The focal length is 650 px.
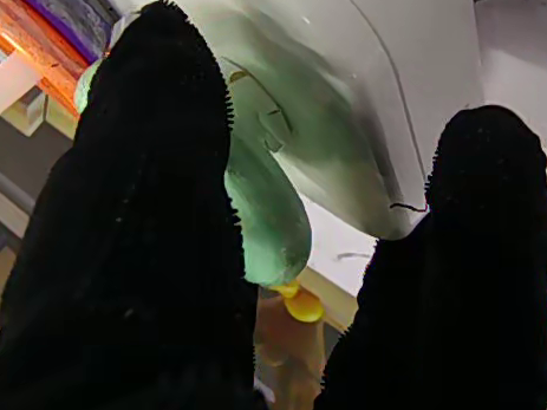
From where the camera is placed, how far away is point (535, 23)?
127 mm

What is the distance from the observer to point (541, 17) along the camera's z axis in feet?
0.409

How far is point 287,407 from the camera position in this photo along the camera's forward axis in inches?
25.28

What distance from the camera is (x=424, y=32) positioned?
0.382ft

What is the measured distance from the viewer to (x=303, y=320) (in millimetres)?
679

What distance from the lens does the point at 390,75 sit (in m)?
0.113

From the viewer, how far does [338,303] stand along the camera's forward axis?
26.46 inches
